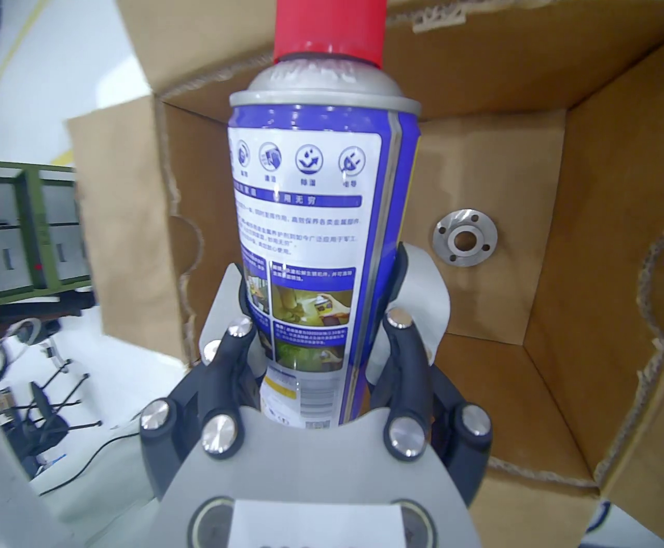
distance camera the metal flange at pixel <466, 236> Looks like 23.7 cm.
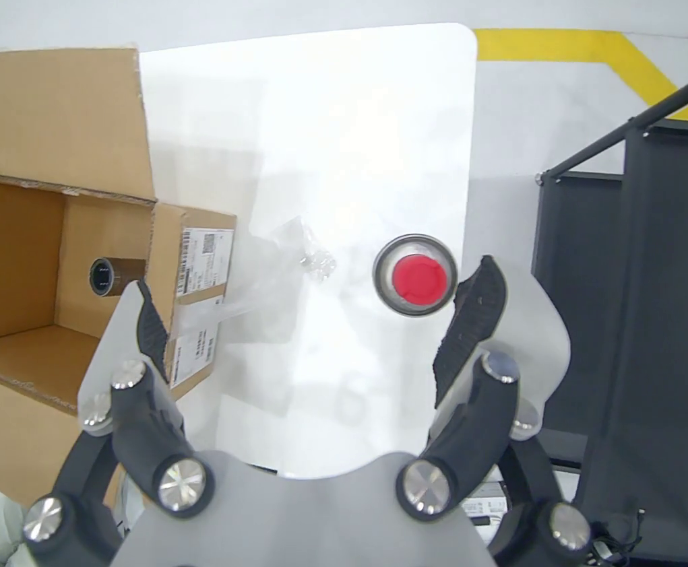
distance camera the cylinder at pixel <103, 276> Looks like 38.0 cm.
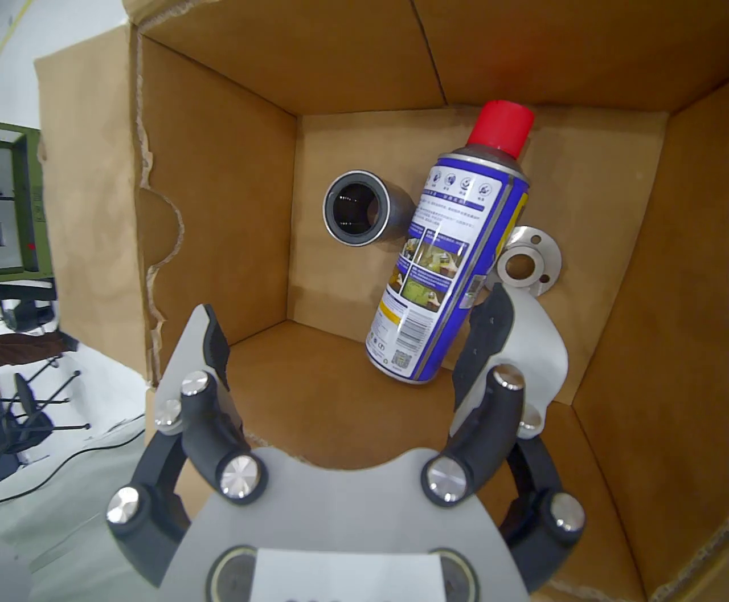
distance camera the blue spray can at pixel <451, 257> Looks like 17.0 cm.
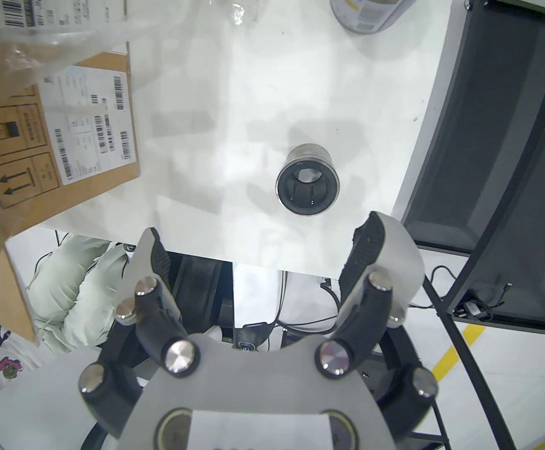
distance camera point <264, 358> Looks like 5.8 cm.
